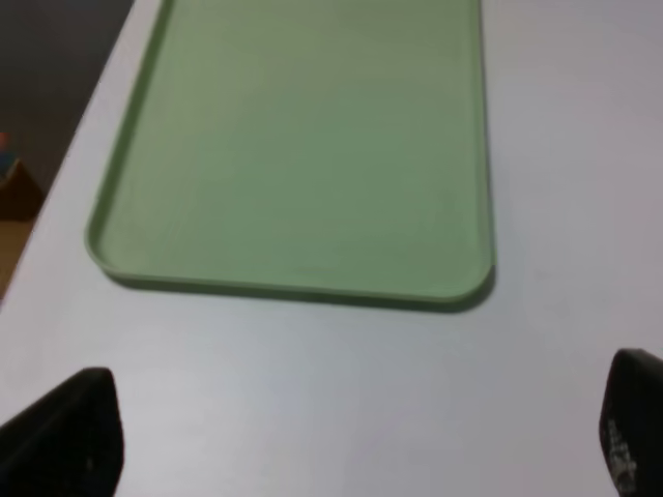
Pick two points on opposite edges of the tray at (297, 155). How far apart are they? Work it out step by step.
True size ≈ 26.5 cm
Edge pixels: (114, 151), (485, 151)
Size in pixels = 485 - 114 = 371 px
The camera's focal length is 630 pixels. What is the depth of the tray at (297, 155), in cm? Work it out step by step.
Distance from the camera = focal length × true size / size in pixels = 630 × 26.5 / 371 = 45.0 cm
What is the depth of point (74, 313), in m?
0.393
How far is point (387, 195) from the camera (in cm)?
43.6
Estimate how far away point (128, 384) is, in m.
0.367
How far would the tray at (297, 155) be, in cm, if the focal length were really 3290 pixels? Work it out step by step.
Distance from the camera = focal length × true size / size in pixels = 3290 × 26.5 / 371 = 235.0 cm
